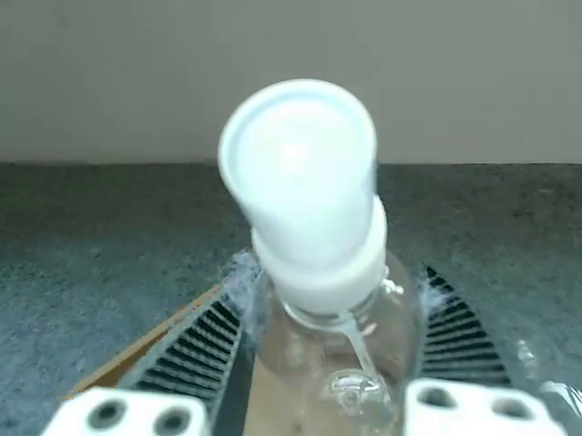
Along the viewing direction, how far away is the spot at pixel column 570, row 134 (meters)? From the lens, the spot at pixel column 570, row 134 is about 0.352m away.
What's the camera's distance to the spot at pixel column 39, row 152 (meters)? The depth of the spot at pixel column 39, row 152 is 0.403m.
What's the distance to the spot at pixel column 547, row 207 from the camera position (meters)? Seen from the camera, the spot at pixel column 547, row 207 lies at a depth of 0.364m.
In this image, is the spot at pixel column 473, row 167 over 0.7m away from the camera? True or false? false
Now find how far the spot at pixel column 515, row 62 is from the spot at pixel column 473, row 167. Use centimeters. The vector from the spot at pixel column 473, row 167 to the spot at pixel column 515, row 62 has a length of 12.0cm.
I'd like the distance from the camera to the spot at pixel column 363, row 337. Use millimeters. The depth of the spot at pixel column 363, row 337 is 107mm.
